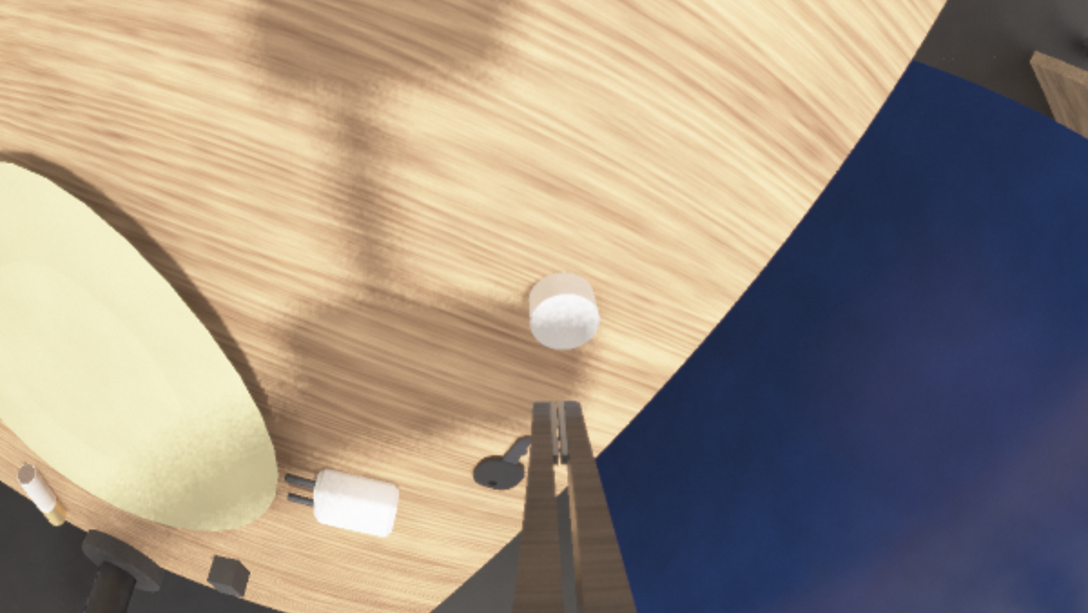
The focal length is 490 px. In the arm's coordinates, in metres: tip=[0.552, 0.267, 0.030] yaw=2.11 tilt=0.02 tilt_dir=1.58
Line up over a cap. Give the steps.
Cap: at (563, 311)
Spot straight below the gripper: (549, 342)
Gap right in the image ~ 0.004 m
Gap up in the image ~ 0.012 m
Image right, in the arm's axes = (cos(yaw), sin(yaw)) = (cos(2.11), sin(2.11)) = (-0.513, 0.858)
Image up, in the arm's axes = (-sin(yaw), cos(yaw)) = (-0.858, -0.513)
Move = gap right * image right + gap up * image up = 0.004 * (-0.513, 0.858) + 0.012 * (-0.858, -0.513) = (-0.012, -0.003) m
Goal = tip + move = (0.552, 0.267) + (-0.012, -0.003) = (0.540, 0.264) m
Distance to move = sqrt((-0.012)**2 + (-0.003)**2) = 0.012 m
Already lined up (within 0.02 m)? 0.012 < 0.02, so yes
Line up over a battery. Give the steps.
Battery: at (42, 494)
Spot straight below the gripper: (549, 342)
Gap right in the image ~ -0.406 m
Gap up in the image ~ -0.164 m
Image right, in the arm's axes = (cos(yaw), sin(yaw)) = (cos(2.11), sin(2.11)) = (-0.513, 0.858)
Image up, in the arm's axes = (-sin(yaw), cos(yaw)) = (-0.858, -0.513)
Move = gap right * image right + gap up * image up = -0.406 * (-0.513, 0.858) + (-0.164) * (-0.858, -0.513) = (0.349, -0.264) m
Goal = tip + move = (0.552, 0.267) + (0.349, -0.264) = (0.901, 0.003) m
Distance to move = sqrt(0.349**2 + (-0.264)**2) = 0.438 m
Already lined up (within 0.02 m)? 0.438 >= 0.02, so no
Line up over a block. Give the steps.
Block: at (229, 575)
Spot straight below the gripper: (549, 342)
Gap right in the image ~ -0.228 m
Gap up in the image ~ -0.226 m
Image right, in the arm's axes = (cos(yaw), sin(yaw)) = (cos(2.11), sin(2.11)) = (-0.513, 0.858)
Image up, in the arm's axes = (-sin(yaw), cos(yaw)) = (-0.858, -0.513)
Move = gap right * image right + gap up * image up = -0.228 * (-0.513, 0.858) + (-0.226) * (-0.858, -0.513) = (0.311, -0.080) m
Goal = tip + move = (0.552, 0.267) + (0.311, -0.080) = (0.863, 0.187) m
Distance to move = sqrt(0.311**2 + (-0.080)**2) = 0.321 m
Already lined up (within 0.02 m)? 0.321 >= 0.02, so no
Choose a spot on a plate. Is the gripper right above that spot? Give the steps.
Plate: at (98, 356)
Spot straight below the gripper: (549, 342)
Gap right in the image ~ -0.205 m
Gap up in the image ~ -0.015 m
Image right, in the arm's axes = (cos(yaw), sin(yaw)) = (cos(2.11), sin(2.11)) = (-0.513, 0.858)
Image up, in the arm's axes = (-sin(yaw), cos(yaw)) = (-0.858, -0.513)
Move = gap right * image right + gap up * image up = -0.205 * (-0.513, 0.858) + (-0.015) * (-0.858, -0.513) = (0.118, -0.168) m
Goal = tip + move = (0.552, 0.267) + (0.118, -0.168) = (0.670, 0.099) m
Distance to move = sqrt(0.118**2 + (-0.168)**2) = 0.205 m
Lined up (within 0.02 m)? 0.205 >= 0.02, so no
